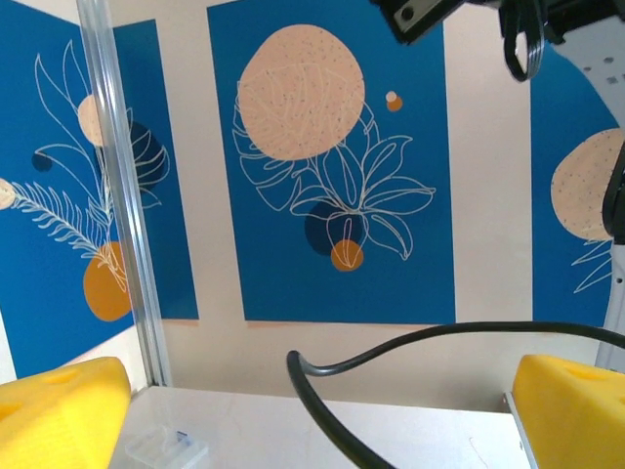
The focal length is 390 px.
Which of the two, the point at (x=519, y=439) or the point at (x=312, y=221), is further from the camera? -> the point at (x=312, y=221)
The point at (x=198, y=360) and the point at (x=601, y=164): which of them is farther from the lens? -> the point at (x=198, y=360)
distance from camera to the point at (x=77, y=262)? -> 70.8 centimetres
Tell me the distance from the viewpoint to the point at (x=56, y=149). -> 67.6 centimetres
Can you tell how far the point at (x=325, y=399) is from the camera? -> 77.9 centimetres
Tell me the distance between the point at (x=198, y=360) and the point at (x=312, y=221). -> 41.8 centimetres
